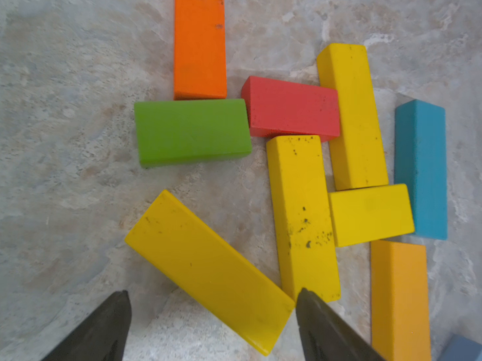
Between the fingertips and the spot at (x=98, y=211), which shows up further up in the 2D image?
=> the spot at (x=98, y=211)
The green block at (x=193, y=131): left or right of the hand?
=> left
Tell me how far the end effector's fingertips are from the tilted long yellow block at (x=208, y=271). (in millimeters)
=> 12 millimeters
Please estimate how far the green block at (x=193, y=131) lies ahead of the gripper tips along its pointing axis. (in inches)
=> 1.9 inches
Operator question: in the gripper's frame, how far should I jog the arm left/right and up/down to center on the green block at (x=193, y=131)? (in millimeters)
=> 11 millimeters to the left, 56 millimeters up
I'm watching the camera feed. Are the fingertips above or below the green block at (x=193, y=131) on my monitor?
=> below
